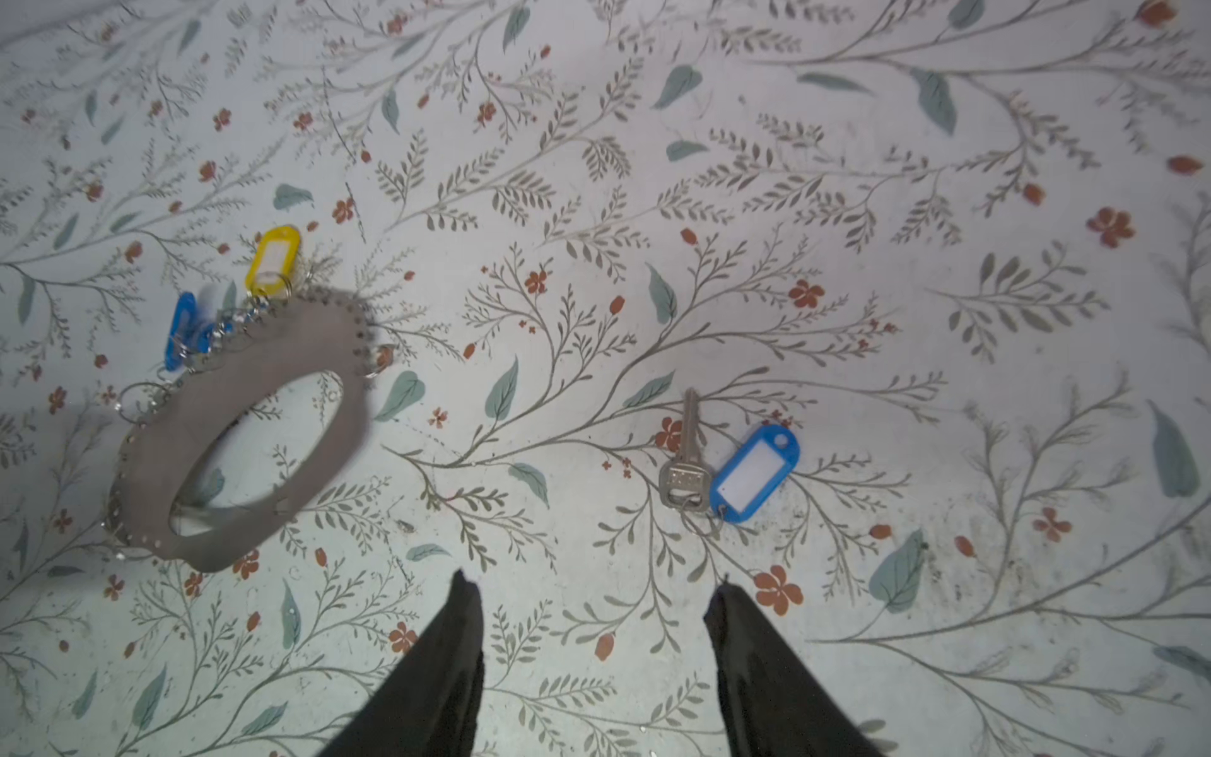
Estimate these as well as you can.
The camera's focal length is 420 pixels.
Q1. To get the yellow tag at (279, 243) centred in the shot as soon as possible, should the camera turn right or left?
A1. Left

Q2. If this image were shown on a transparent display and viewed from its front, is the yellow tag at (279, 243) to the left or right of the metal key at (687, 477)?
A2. Left

